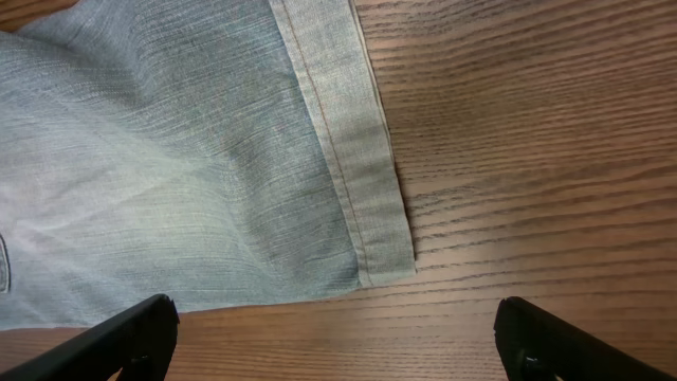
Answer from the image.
Quick one: depth of pixel (391, 167)? A rough figure will do.
about 183 millimetres
Which object, pixel (533, 336) or pixel (585, 241), has more distance to the camera?
pixel (585, 241)
between pixel (585, 348) and pixel (359, 239) which is further from camera
pixel (359, 239)
Give the depth of pixel (528, 72) relative to the camera. A rough figure will do.
about 155 millimetres
